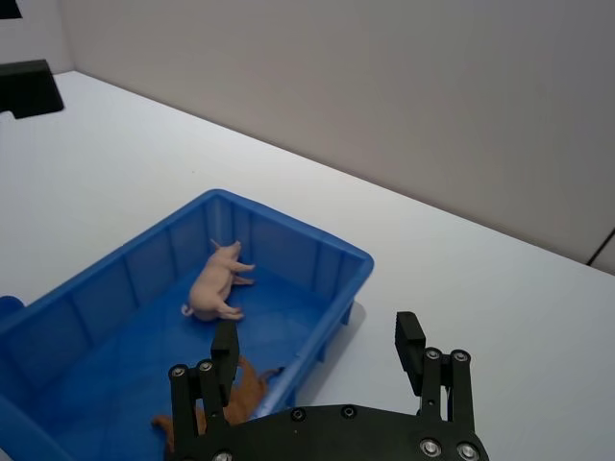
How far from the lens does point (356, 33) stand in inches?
18.73

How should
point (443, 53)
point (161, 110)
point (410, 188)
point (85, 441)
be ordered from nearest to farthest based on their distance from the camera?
point (85, 441)
point (443, 53)
point (410, 188)
point (161, 110)

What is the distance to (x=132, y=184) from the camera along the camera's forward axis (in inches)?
20.01

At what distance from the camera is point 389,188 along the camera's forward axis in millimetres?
561

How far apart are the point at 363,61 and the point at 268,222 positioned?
0.270 m

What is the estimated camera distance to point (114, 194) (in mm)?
489

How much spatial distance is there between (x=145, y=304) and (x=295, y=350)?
0.144m

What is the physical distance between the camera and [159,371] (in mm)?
304

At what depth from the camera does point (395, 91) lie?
486 mm

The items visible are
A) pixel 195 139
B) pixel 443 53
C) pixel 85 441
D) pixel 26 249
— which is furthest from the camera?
pixel 195 139

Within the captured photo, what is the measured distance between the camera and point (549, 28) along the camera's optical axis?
0.373 metres

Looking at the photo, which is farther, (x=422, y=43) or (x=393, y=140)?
(x=393, y=140)

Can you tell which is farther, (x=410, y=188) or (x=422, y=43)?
(x=410, y=188)

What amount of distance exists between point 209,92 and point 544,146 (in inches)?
20.29

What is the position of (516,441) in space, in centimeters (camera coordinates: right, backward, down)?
(16.4, -29.3, 16.5)

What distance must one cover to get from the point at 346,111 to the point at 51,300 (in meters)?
0.422

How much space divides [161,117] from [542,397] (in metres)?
0.668

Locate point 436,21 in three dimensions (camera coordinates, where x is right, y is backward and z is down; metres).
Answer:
(0.147, -0.422, -0.235)

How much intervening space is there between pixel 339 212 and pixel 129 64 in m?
0.533

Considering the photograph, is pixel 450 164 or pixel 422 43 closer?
pixel 422 43

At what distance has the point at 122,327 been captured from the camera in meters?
0.329

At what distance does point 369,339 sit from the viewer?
14.00 inches

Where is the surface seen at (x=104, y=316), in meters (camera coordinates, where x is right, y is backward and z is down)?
(-0.165, -0.308, 0.070)
